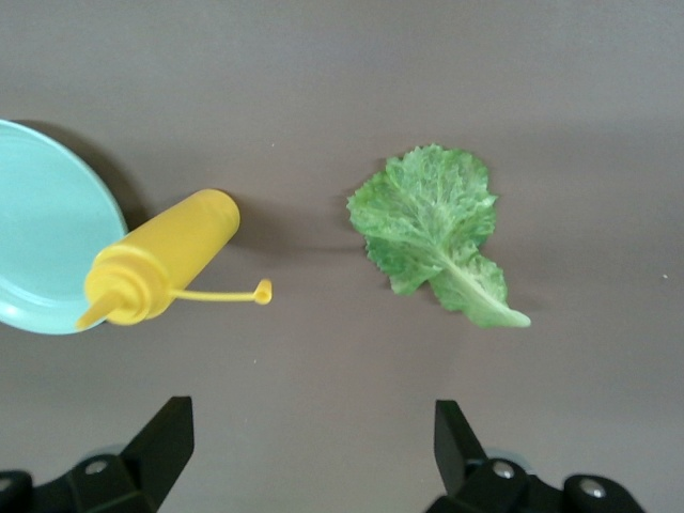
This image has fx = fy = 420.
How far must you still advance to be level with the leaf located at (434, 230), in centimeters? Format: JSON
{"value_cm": 17.1}
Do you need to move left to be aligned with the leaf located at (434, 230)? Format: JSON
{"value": false}
